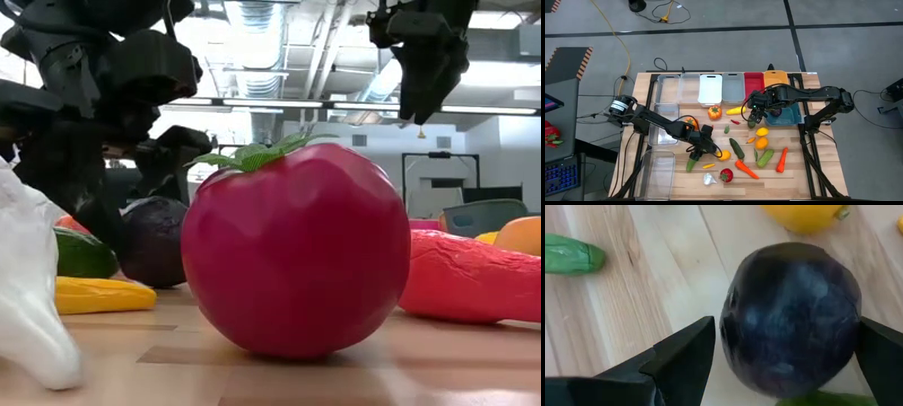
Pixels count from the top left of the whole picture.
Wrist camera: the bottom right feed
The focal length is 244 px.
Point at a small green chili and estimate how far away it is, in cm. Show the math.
Position in the image: (563, 254)
Endpoints: (560, 274), (566, 237)
Size in the image = √((566 − 560)² + (274 − 237)²) = 37 px
Physical size ≈ 2.2 cm
Distance = focal length × physical size ÷ size in the image = 244 × 2.2 ÷ 37 = 14.5 cm
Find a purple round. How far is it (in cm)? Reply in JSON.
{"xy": [790, 327], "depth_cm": 8.2}
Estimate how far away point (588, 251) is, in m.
0.144
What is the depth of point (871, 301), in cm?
13.5
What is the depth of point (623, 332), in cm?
14.9
